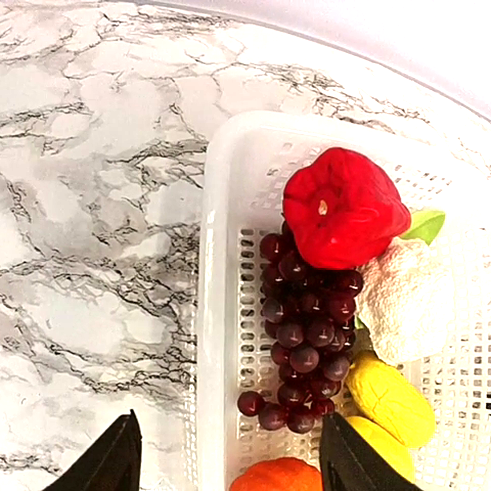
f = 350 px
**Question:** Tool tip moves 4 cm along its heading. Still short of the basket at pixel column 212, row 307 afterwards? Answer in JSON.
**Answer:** {"answer": true}

